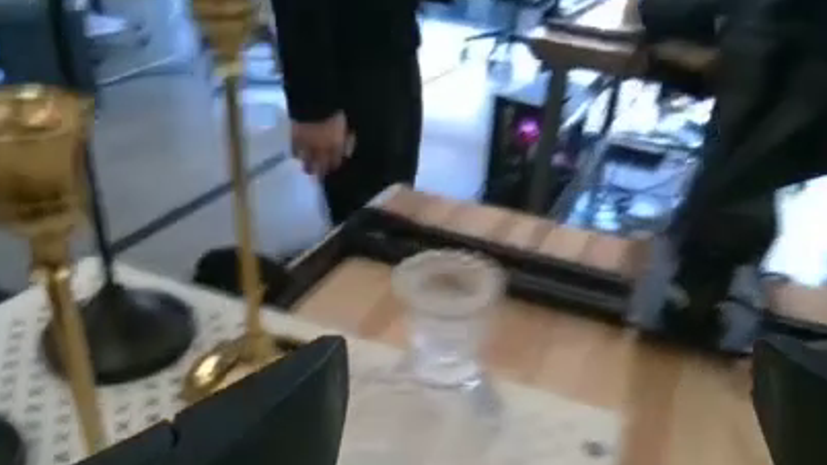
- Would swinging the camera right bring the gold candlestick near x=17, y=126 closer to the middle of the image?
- no
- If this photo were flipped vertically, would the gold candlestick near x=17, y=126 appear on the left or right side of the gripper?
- left
